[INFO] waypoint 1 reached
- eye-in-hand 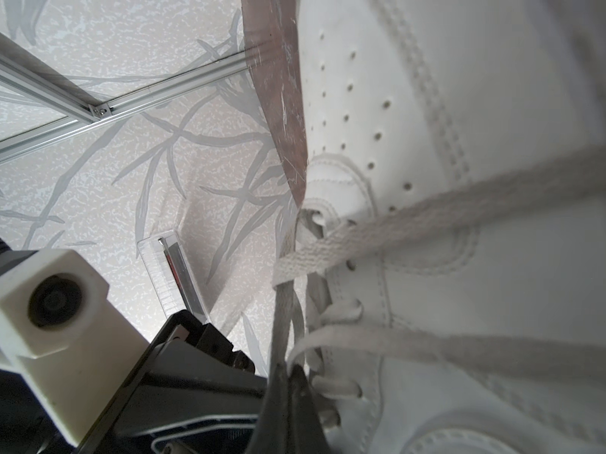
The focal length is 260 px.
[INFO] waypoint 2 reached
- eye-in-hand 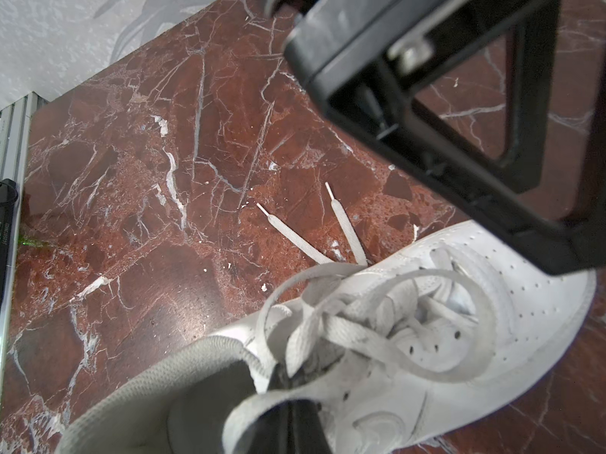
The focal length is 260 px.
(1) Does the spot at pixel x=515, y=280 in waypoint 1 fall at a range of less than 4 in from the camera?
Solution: Yep.
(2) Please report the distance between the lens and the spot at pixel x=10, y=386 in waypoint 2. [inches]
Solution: Around 9.4 in.
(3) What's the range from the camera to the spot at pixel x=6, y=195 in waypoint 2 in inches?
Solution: Around 13.4 in.
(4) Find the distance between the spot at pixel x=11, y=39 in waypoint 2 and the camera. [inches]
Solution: Around 15.9 in.
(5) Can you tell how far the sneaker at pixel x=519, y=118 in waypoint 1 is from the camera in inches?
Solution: Around 2.1 in.
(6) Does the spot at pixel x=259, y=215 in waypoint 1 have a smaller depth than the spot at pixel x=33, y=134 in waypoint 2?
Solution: Nope.
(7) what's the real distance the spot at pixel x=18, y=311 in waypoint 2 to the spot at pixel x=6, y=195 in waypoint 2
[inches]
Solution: Around 7.2 in.
